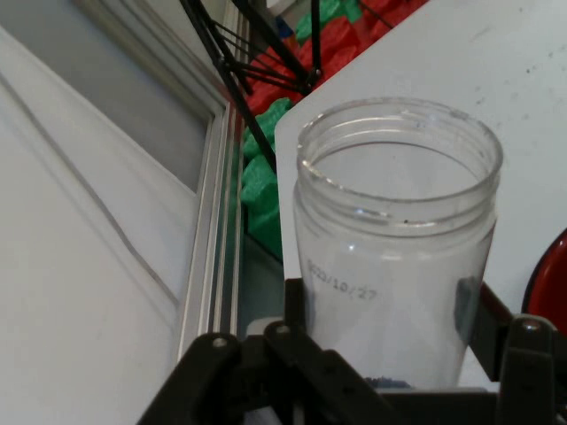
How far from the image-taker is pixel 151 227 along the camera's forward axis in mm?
773

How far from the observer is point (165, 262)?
0.748m

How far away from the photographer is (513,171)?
440mm

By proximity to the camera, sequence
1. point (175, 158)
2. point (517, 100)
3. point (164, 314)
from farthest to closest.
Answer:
1. point (175, 158)
2. point (164, 314)
3. point (517, 100)

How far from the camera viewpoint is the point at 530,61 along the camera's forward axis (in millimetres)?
513

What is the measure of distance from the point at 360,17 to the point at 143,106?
46.8 cm

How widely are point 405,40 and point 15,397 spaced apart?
0.608 metres

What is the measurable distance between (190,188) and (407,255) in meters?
0.814

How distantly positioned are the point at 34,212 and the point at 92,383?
210 millimetres

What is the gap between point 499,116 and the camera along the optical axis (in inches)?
19.42

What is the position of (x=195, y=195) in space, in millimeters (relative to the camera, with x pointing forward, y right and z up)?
(923, -152, 31)

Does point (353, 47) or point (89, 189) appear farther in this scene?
point (353, 47)

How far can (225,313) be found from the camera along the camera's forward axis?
65.7 cm

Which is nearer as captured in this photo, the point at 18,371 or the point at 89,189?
the point at 18,371

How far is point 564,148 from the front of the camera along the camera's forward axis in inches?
16.53

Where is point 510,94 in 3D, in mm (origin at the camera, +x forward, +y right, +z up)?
(502, 211, 111)

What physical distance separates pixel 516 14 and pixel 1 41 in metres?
0.655

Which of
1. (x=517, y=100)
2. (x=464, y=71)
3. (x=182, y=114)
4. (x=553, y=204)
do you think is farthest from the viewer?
(x=182, y=114)

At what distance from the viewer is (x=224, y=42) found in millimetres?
1026

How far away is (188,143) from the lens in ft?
3.352

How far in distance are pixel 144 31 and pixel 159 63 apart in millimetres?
64

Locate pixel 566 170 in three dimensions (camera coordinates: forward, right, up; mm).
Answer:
(405, 212, 32)

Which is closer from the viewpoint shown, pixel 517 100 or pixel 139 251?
pixel 517 100
